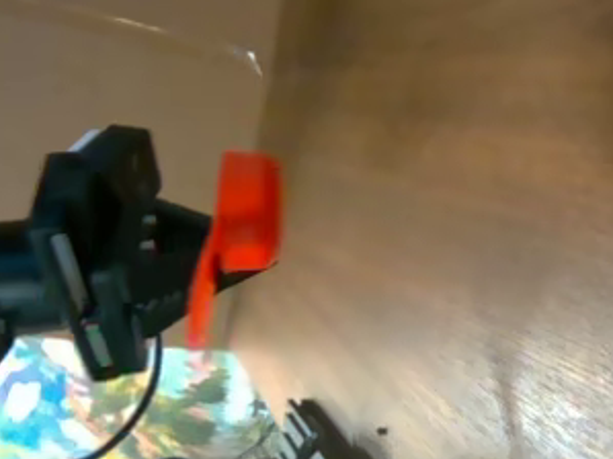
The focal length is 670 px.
Is point (234, 7) nearer to the camera than point (64, 300), or the other way round?
Point (64, 300).
Please tell me the depth of point (173, 154) as seen from the camera. No need to be exact.
Approx. 0.92 meters.
What's the spatial distance between point (380, 322) and point (64, 300)? No need to be exact.
Approx. 0.26 meters.
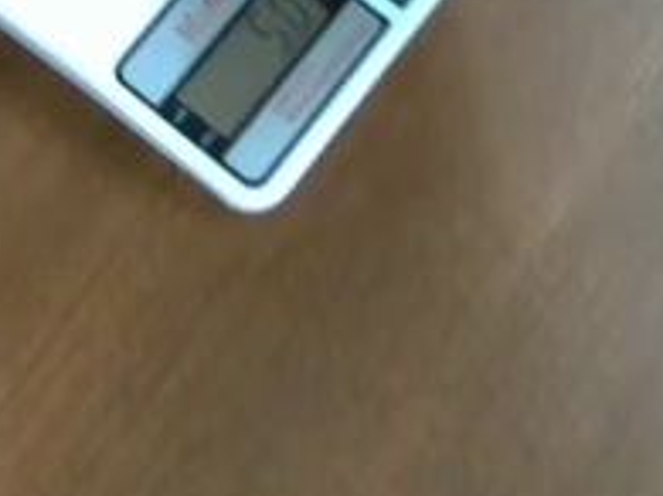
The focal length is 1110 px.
Please tell me the depth of point (317, 416) as seen from the camera. No need to be exact.
Approx. 0.33 meters.
What's the spatial distance between point (212, 83) and point (100, 168)? No need to be exact.
Approx. 0.04 meters.
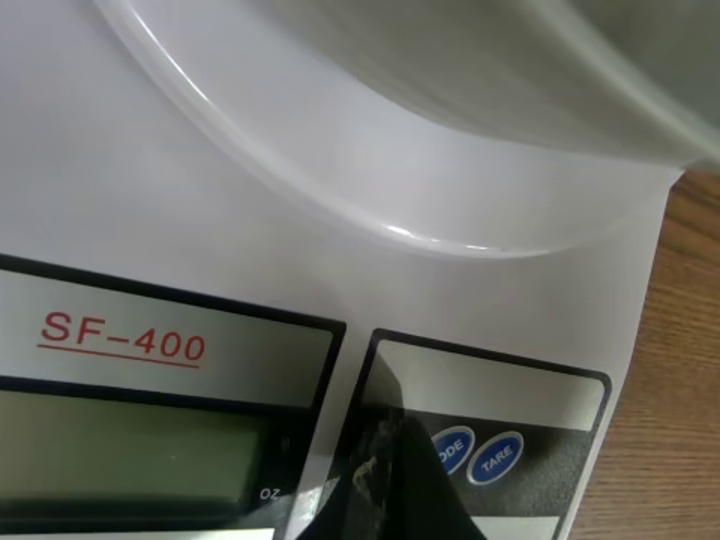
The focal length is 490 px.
Please tell me the depth of point (107, 68) as seen from the camera. No need to be exact.
Approx. 0.07 meters.
What's the spatial distance between point (180, 207) and point (159, 398)? No need to be exact.
Approx. 0.03 meters.
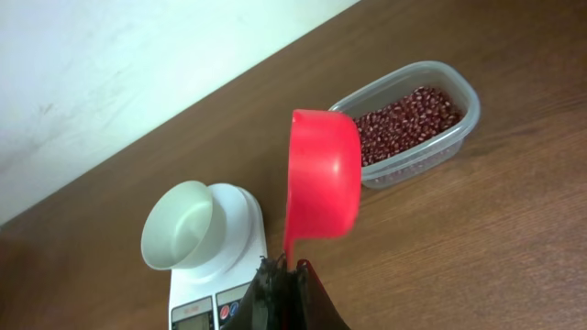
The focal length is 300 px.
Please tell me the depth of point (124, 177) as seen from the camera. No need to be exact.
Approx. 0.67 meters.
What's the spatial distance between point (113, 289) and point (282, 237)? No need to be exact.
Approx. 0.33 meters.
